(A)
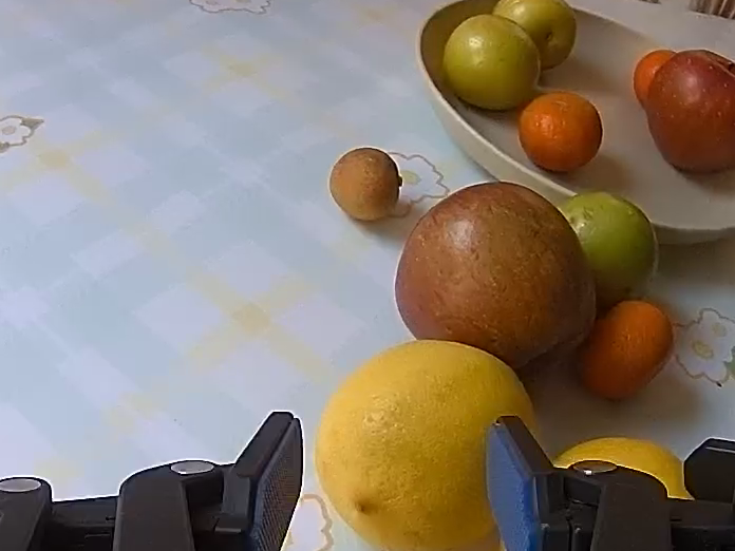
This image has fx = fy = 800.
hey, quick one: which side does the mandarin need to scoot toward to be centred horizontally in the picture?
Left.
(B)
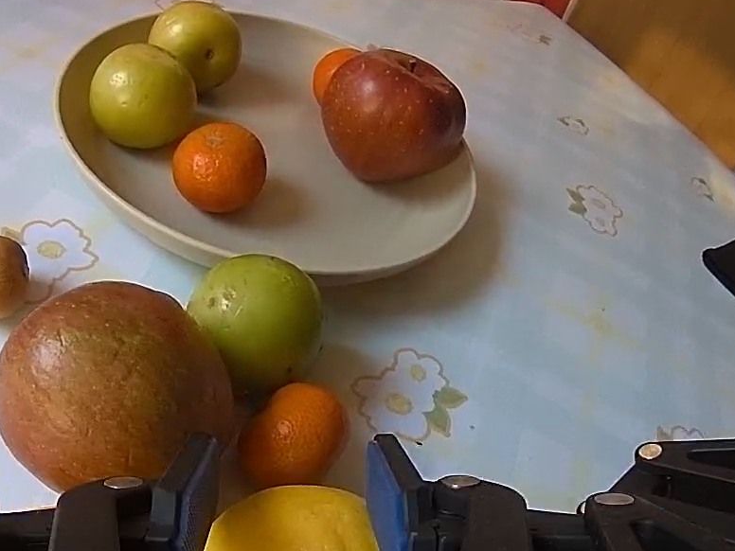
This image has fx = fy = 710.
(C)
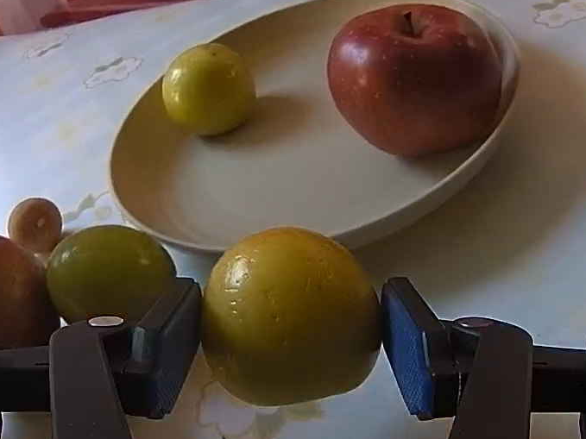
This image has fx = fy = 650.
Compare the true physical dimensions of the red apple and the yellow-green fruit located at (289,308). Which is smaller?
The yellow-green fruit.
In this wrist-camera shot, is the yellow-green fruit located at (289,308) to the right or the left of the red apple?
Left.
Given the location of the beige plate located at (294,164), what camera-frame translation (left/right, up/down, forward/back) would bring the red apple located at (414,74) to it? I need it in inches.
1.7 inches left, then 1.4 inches down, then 2.3 inches forward.
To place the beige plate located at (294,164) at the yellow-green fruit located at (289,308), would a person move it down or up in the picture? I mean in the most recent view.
Down.
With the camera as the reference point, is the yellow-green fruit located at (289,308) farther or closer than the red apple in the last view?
Closer.
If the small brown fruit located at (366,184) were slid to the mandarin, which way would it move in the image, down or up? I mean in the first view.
Down.
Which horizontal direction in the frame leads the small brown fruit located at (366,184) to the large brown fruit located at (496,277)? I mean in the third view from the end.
Right.
